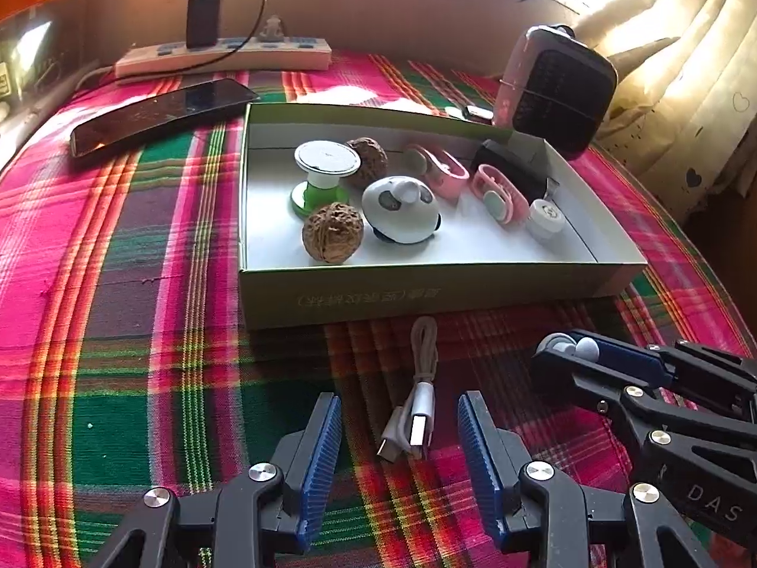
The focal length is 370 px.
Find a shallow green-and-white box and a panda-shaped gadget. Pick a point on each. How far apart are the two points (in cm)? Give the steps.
Shallow green-and-white box: pixel (429, 291), depth ≈ 15.3 cm
Panda-shaped gadget: pixel (402, 209), depth ≈ 18.6 cm
Difference across the image ≈ 4.6 cm
Depth difference = 18.6 − 15.3 = 3.3 cm
Total distance = √(difference across the image² + depth difference²) = √(4.6² + 3.3²) = 5.7 cm
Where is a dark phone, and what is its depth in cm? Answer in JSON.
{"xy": [162, 114], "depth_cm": 20.7}
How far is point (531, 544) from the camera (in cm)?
6.4
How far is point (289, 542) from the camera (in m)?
0.06
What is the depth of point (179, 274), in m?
0.15
